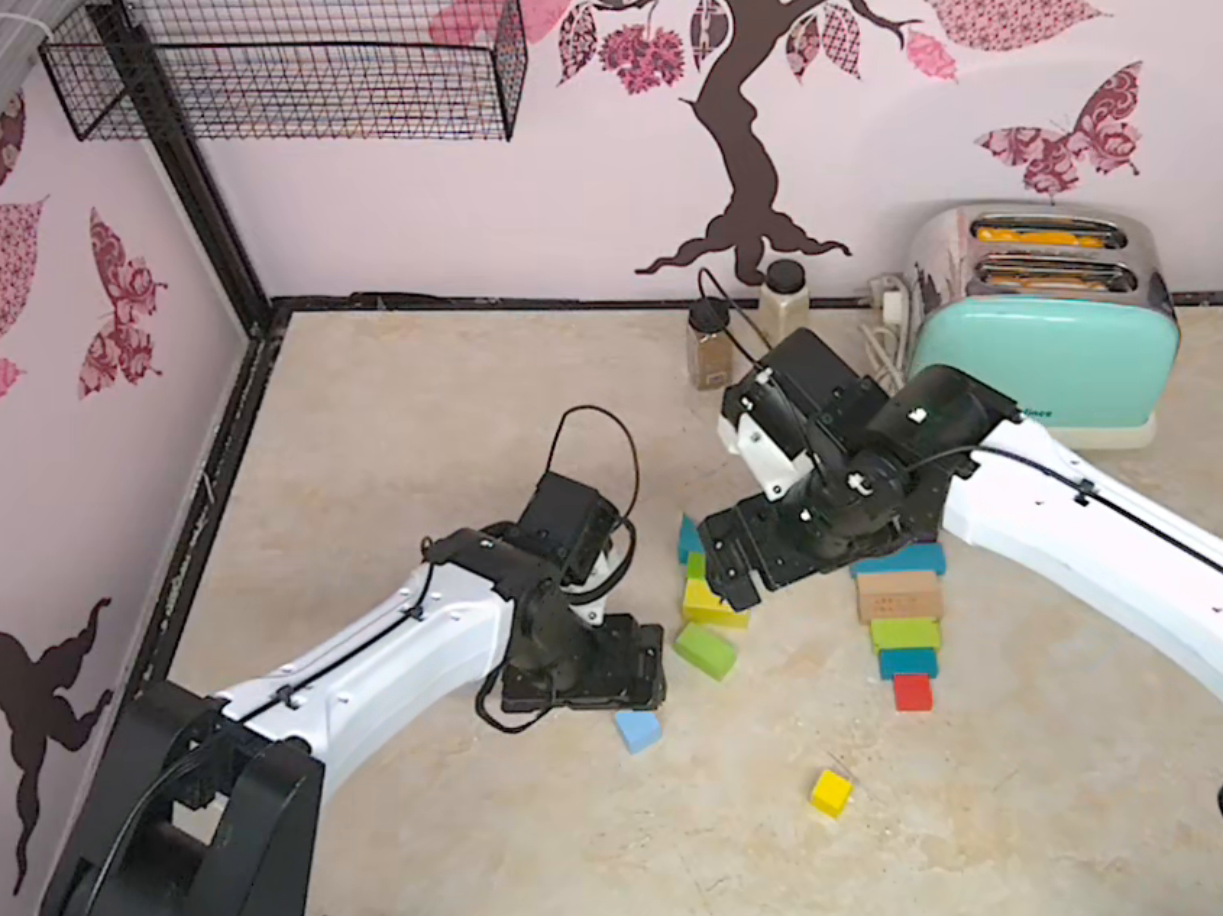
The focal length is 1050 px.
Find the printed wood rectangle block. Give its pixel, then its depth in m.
(874, 602), 0.978 m
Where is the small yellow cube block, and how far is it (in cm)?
(834, 793), 85.7 cm
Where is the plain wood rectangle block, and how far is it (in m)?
(874, 589), 0.990 m
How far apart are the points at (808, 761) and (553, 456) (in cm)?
36.1
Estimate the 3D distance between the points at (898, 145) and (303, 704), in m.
0.86
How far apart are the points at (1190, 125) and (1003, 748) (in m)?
0.68
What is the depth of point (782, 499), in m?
0.72
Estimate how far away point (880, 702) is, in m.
0.93
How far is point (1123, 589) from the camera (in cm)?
51.0
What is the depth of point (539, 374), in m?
1.19
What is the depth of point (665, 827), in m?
0.86
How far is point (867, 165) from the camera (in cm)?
114.8
